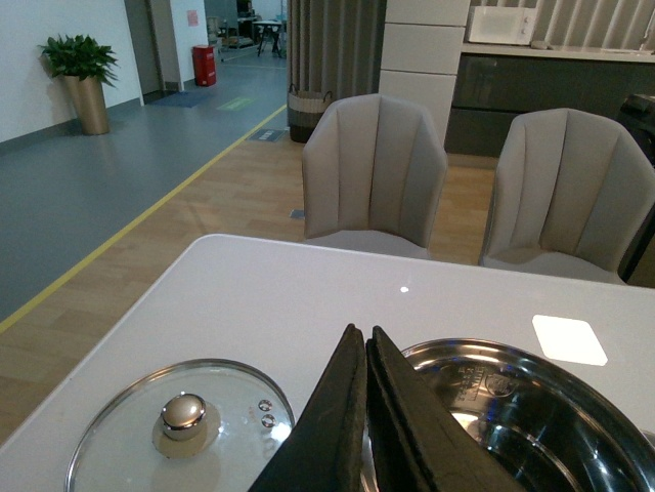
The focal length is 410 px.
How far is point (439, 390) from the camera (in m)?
0.396
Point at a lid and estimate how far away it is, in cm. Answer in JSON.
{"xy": [201, 424], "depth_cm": 42.5}
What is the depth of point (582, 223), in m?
1.356
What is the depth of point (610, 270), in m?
1.310
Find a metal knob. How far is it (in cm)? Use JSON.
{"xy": [182, 414], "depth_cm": 41.6}
